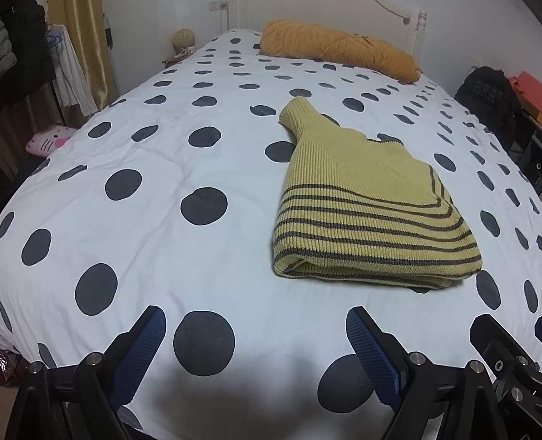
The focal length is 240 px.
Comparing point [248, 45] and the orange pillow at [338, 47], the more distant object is point [248, 45].
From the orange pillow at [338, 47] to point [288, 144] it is 91.3 centimetres.
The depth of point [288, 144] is 39.5 centimetres.
